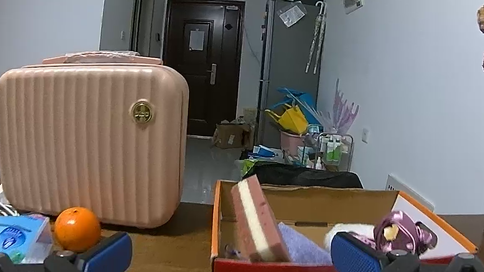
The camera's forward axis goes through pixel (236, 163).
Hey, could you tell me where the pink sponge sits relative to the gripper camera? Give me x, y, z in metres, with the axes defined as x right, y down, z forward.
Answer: [0.025, 0.075, 0.274]
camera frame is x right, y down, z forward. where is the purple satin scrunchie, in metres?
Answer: [0.197, 0.087, 0.285]
